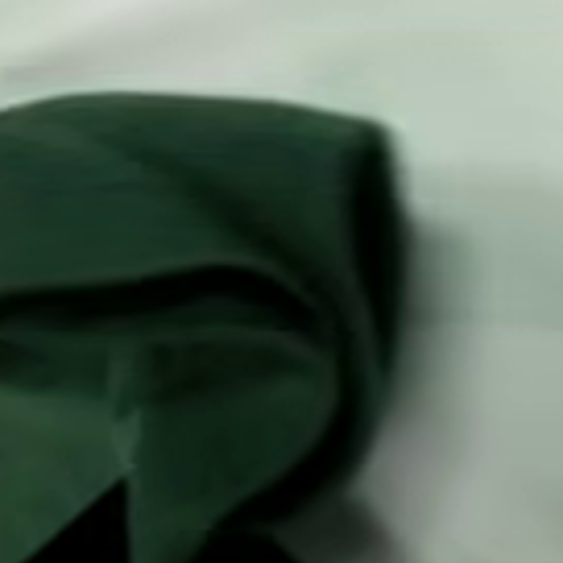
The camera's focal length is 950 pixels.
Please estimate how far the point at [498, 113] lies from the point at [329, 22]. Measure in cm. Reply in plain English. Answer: Straight-line distance, the point at [498, 113] to the point at [329, 22]: 3.0 cm.
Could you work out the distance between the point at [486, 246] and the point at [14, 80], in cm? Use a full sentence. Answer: The straight-line distance between the point at [486, 246] and the point at [14, 80] is 11.1 cm.
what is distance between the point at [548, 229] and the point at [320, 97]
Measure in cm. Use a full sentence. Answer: The point at [548, 229] and the point at [320, 97] sit about 4.1 cm from each other.
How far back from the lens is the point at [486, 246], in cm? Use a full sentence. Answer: The depth of the point at [486, 246] is 14.6 cm.
